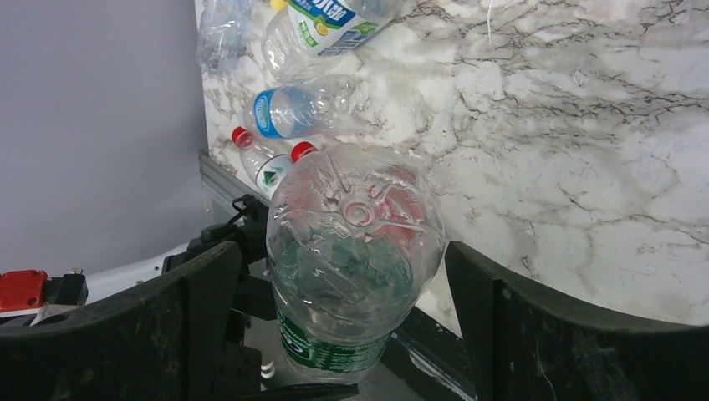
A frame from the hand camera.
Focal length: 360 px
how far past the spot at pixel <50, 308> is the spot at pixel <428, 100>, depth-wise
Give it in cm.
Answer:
17.4 centimeters
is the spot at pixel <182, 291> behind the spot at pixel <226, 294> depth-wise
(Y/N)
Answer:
N
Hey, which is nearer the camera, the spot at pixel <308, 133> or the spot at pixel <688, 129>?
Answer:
the spot at pixel <688, 129>
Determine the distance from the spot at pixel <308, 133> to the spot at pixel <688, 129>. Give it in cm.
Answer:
35.6 centimeters
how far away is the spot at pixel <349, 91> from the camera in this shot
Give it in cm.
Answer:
40.4 centimeters
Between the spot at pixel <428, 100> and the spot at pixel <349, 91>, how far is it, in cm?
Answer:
10.5 centimeters
